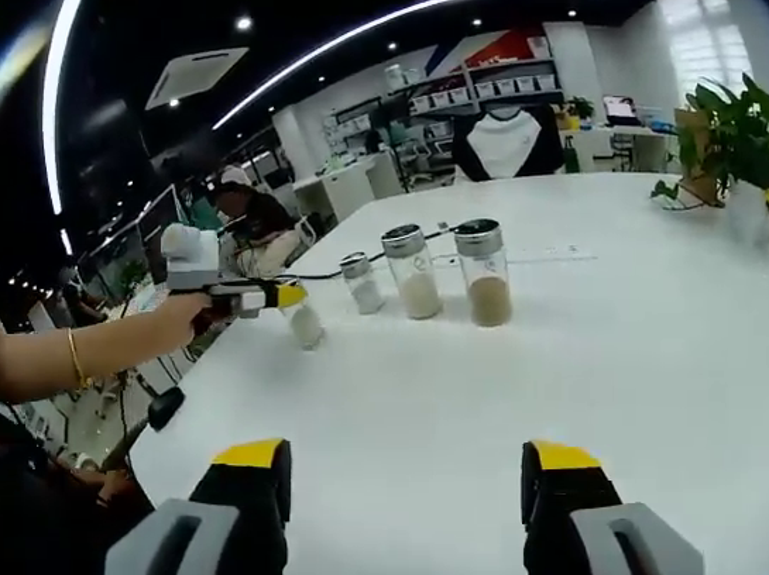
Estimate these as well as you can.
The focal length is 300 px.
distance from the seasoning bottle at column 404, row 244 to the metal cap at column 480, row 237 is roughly 9.7 cm
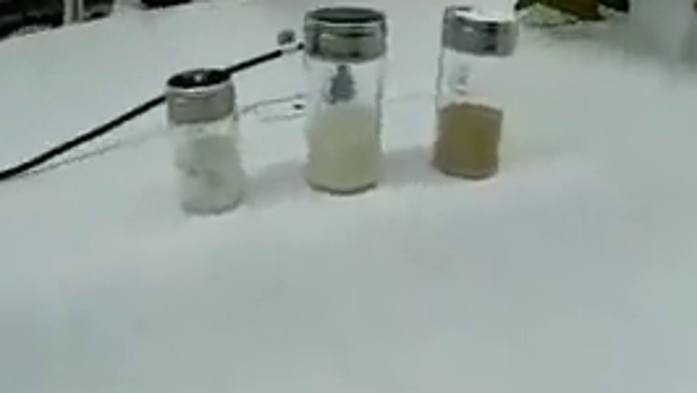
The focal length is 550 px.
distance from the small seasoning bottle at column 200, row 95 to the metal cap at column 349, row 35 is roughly 9.9 cm
